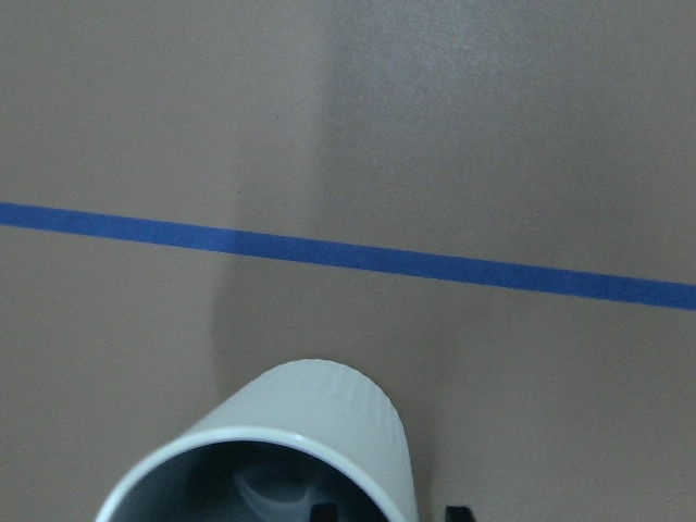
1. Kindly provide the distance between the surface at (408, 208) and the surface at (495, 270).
roughly 4.4 cm
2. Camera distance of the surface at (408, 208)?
roughly 20.9 cm
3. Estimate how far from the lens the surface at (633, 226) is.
roughly 20.1 cm
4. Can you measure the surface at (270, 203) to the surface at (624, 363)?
roughly 15.9 cm
